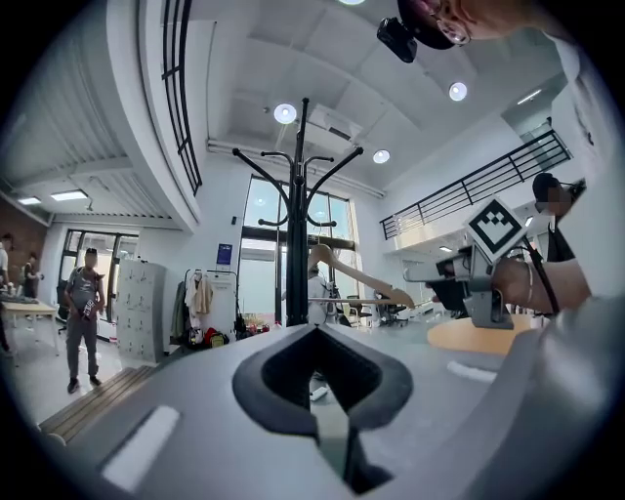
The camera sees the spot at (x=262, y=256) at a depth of 342.7 cm.
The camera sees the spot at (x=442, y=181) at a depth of 312.4 cm.
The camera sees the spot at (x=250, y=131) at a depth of 350.4 cm.
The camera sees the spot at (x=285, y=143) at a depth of 393.7 cm.
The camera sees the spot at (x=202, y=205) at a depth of 287.3 cm.
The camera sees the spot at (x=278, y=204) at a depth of 399.8 cm.
